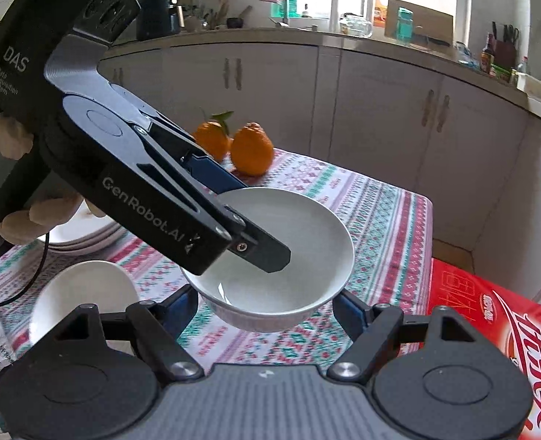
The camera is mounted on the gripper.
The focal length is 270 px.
Which of these is closer to the viewer: the bowl at (293, 290) or the point at (219, 4)?
Answer:
bowl at (293, 290)
Give me the range from the camera to the point at (214, 94). I need it in mm. Number only.
Answer:
1169
Quick one: the point at (63, 287) nearer the lens than the point at (165, 83)? Yes or no?
Answer:
yes
In this picture, how far from the camera is the point at (386, 292) in mm? Number only.
Answer:
299
What's the camera depth reading for the point at (275, 145) in mm? Number only.
Answer:
1192
Estimate the camera's range to the point at (106, 152). I need it in mm. Number only.
Answer:
70
Now find how far the point at (165, 83) is from the point at (275, 145). I need it in mm. Number only.
Answer:
688
